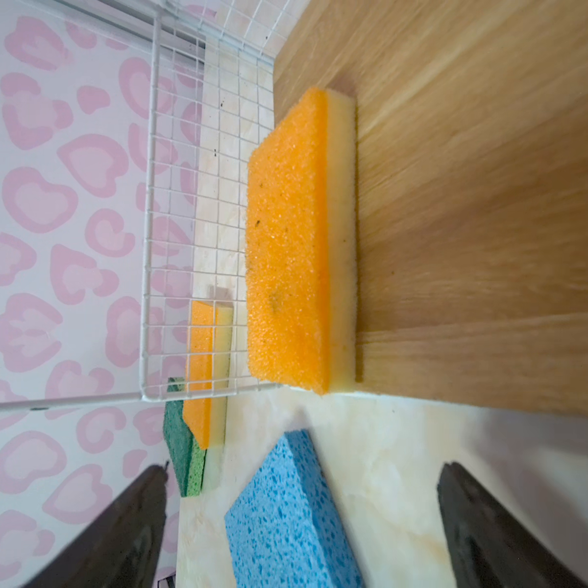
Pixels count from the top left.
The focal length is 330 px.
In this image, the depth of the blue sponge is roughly 6.6 inches.
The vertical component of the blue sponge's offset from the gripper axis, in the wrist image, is 3.7 inches down.
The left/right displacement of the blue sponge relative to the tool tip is 0.2 inches to the left.
